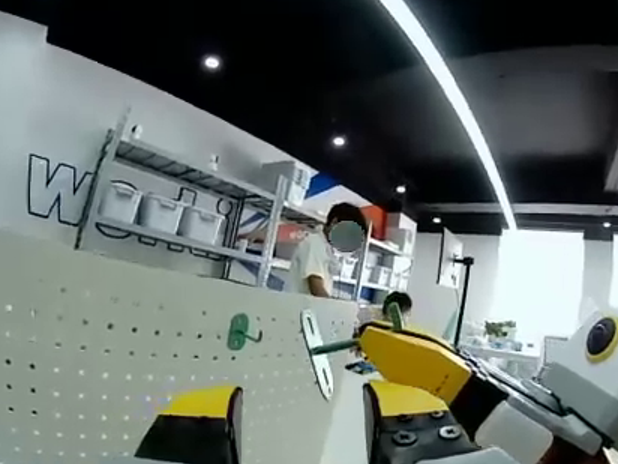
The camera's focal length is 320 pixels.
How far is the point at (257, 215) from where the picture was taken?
3.38 metres
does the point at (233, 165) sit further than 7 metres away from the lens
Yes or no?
no
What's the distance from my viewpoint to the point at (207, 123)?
2.92 metres
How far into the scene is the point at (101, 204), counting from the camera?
1.76 metres
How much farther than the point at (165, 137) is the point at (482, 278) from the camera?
2.32 metres
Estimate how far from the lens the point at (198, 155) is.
2.86 metres
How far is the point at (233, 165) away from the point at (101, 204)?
1.60 metres
